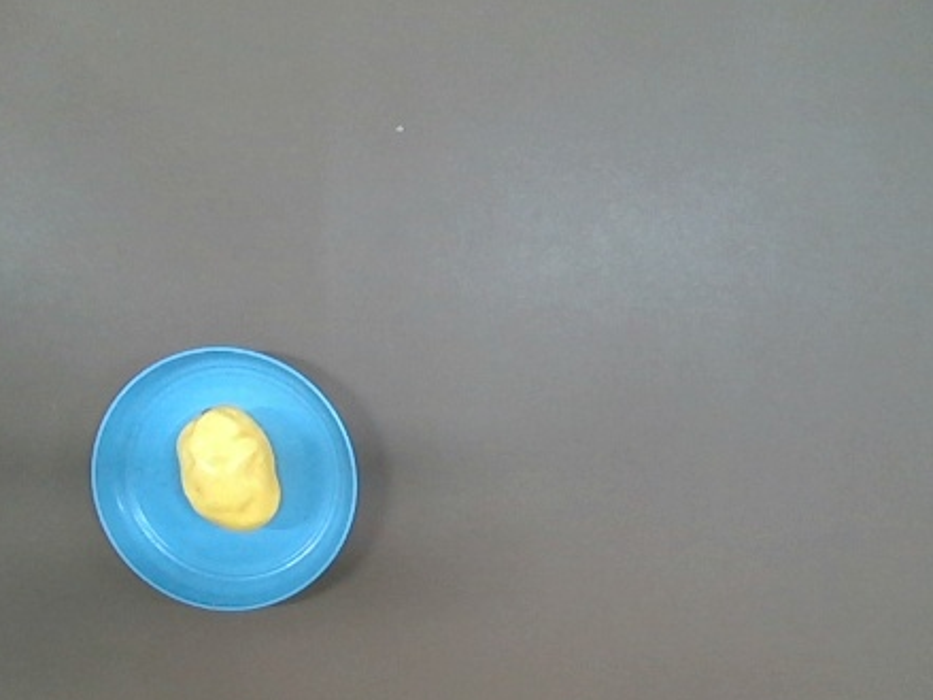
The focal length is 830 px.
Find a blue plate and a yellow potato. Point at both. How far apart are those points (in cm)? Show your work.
Blue plate: at (205, 564), depth ≈ 62.8 cm
Yellow potato: at (228, 462), depth ≈ 57.1 cm
Difference in the image plane ≈ 8.6 cm
Depth difference = 62.8 − 57.1 = 5.7 cm
Total distance = √(difference in the image plane² + depth difference²) = √(8.6² + 5.7²) = 10.3 cm
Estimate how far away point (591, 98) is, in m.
0.584
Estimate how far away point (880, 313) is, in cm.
60.2
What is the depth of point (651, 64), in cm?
58.0
